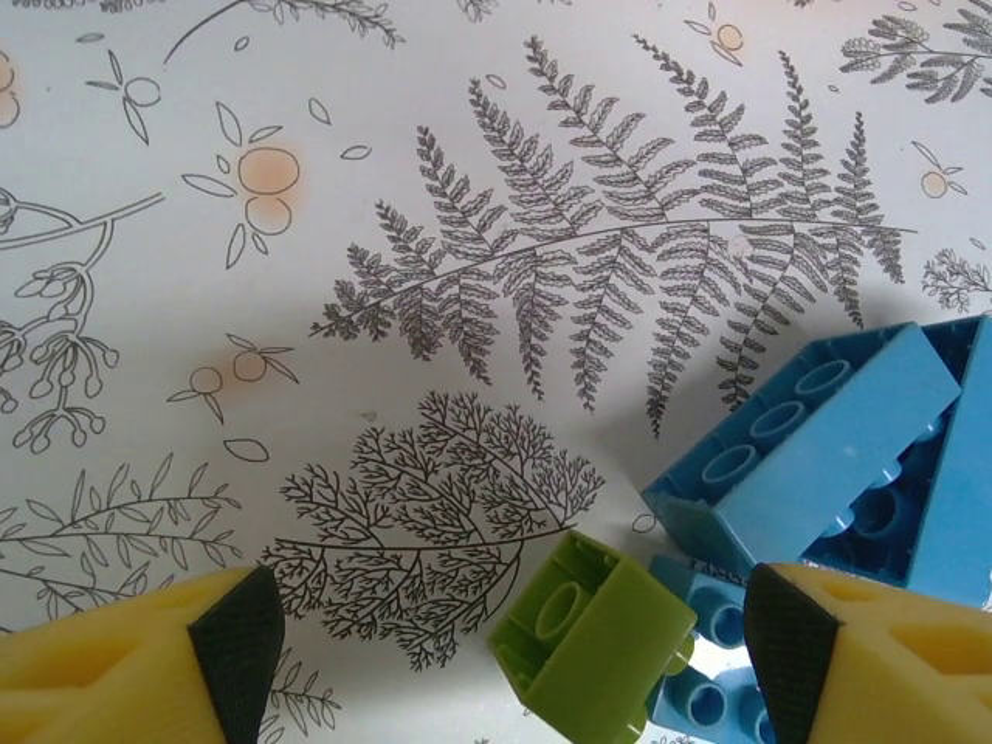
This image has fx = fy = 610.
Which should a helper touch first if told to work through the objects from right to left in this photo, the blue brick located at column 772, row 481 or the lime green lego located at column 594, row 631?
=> the blue brick
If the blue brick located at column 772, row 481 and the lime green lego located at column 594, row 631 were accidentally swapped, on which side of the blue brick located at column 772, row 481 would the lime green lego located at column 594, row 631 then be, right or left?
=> right
